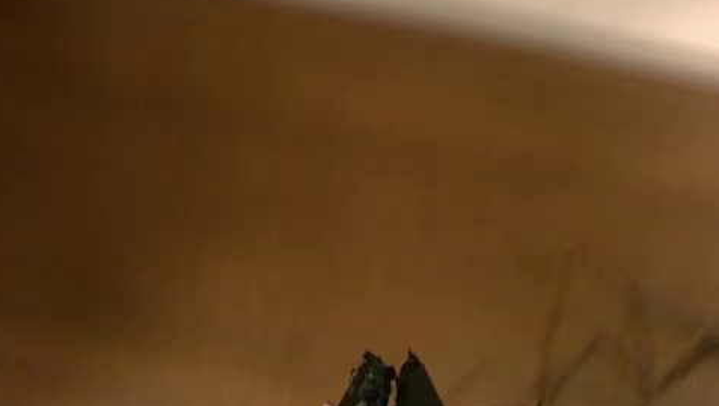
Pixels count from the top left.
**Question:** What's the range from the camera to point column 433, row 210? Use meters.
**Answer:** 0.514m.

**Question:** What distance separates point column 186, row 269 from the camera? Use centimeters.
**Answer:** 50.7cm.

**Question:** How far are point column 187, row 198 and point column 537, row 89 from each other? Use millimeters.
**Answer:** 404mm.

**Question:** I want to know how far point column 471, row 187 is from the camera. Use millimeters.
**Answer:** 519mm.

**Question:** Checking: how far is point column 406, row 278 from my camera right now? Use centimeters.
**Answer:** 49.4cm.

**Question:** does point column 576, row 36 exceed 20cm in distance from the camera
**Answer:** Yes.

